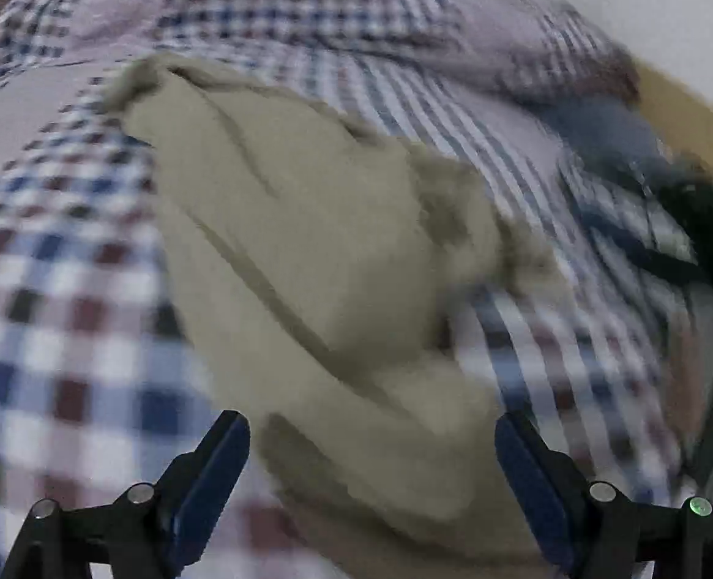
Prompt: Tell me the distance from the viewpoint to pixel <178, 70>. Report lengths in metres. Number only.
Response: 0.277

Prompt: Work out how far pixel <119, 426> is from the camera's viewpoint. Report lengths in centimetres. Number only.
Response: 13.0

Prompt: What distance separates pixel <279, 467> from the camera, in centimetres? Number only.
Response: 14.0

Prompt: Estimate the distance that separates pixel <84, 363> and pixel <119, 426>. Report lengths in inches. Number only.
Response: 1.5

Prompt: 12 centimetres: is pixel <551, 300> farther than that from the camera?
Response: Yes

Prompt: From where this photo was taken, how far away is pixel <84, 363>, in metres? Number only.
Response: 0.142

